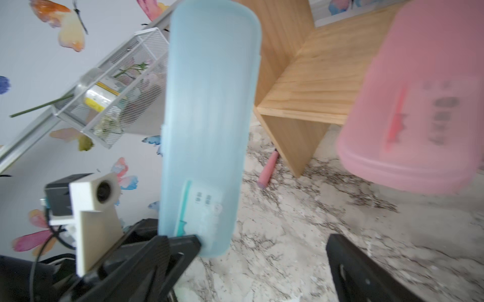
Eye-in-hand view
Operator: How should I move, left or right, to get my gripper in line with the teal case label at pixel [206, 203]?
Robot: left
Operator: Quick one: depth of the teal case label at pixel [206, 203]? Round it. Spell it out.
Robot: fifteen centimetres
